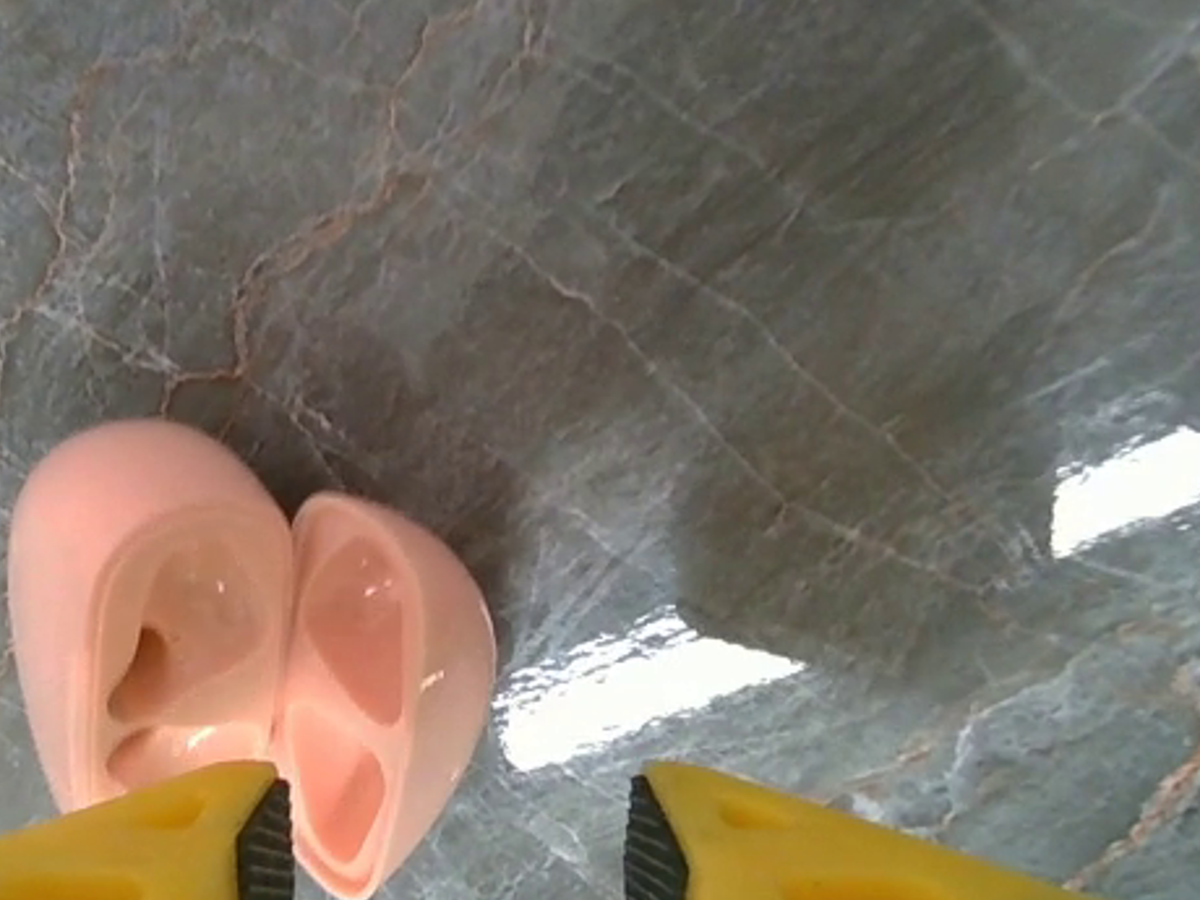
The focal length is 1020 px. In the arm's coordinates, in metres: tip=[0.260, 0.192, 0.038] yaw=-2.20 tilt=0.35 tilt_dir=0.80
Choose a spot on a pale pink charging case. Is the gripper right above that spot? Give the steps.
Pale pink charging case: at (194, 630)
Going straight down, the gripper lands at: (520, 685)
Error right in the image ≈ -0.032 m
Error up in the image ≈ 0.008 m
Image right, in the arm's axes = (cos(yaw), sin(yaw)) = (cos(-2.20), sin(-2.20)) = (-0.589, -0.808)
Image up, in the arm's axes = (-sin(yaw), cos(yaw)) = (0.808, -0.589)
Move = error right × image right + error up × image up = -0.032 × (-0.589, -0.808) + 0.008 × (0.808, -0.589) = (0.025, 0.021) m
Goal = tip + move = (0.260, 0.192) + (0.025, 0.021) = (0.285, 0.213) m
Distance to move = √(0.025² + 0.021²) = 0.033 m
Lined up (within 0.02 m)? 0.033 ≥ 0.02, so no
